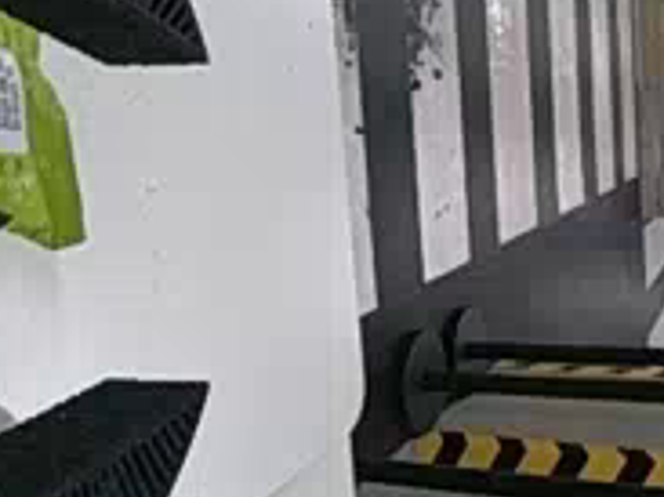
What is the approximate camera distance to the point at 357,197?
219.1cm

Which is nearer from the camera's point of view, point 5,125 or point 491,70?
point 5,125

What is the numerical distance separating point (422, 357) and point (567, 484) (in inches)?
40.58

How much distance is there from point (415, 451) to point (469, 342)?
48.6cm

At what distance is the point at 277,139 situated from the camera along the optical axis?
0.56m

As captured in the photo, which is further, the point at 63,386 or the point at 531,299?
the point at 531,299

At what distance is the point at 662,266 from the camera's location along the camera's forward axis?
716.9 cm

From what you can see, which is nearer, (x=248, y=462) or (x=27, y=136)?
(x=27, y=136)

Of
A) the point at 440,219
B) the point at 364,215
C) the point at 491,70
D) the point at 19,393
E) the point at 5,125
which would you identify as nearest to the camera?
the point at 5,125

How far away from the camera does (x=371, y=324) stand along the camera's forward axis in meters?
2.27

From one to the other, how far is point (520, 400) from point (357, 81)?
4.112 feet

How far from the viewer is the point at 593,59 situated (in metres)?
4.67

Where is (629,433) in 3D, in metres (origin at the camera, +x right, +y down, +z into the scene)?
(0.911, 0.572, 2.322)

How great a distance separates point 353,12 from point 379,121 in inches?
12.41

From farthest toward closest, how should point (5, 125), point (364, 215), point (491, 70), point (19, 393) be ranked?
1. point (491, 70)
2. point (364, 215)
3. point (19, 393)
4. point (5, 125)

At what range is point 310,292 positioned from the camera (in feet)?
1.95

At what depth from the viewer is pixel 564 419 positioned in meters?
2.50

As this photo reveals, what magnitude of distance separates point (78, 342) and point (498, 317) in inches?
113.63

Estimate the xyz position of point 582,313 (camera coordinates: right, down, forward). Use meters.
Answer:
(1.455, 0.384, 4.435)

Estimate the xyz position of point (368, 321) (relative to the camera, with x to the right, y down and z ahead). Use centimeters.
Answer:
(10.9, 20.3, 223.7)

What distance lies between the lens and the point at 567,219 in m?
4.10

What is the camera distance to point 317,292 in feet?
1.97

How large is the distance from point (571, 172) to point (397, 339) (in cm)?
222.2
